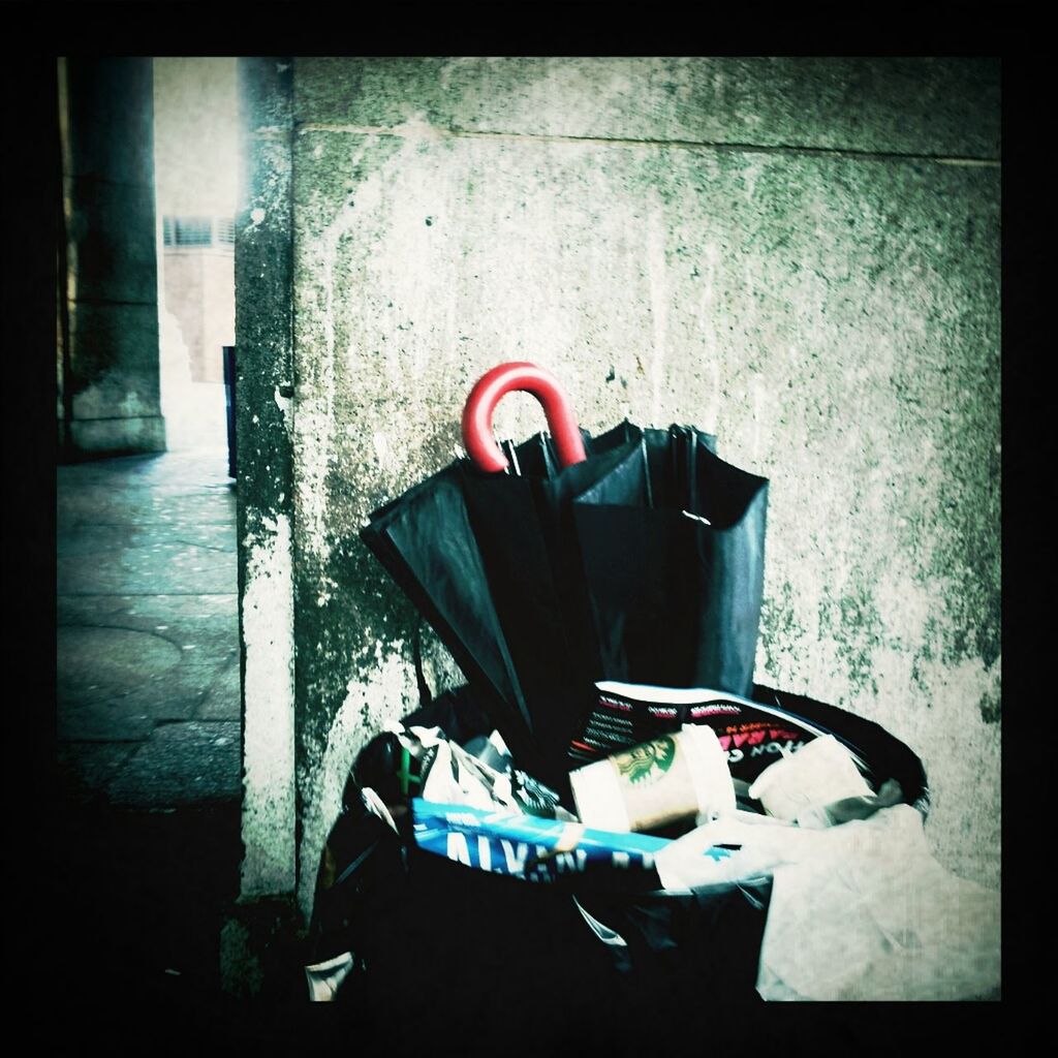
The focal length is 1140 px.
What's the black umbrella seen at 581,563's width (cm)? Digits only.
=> 34.1
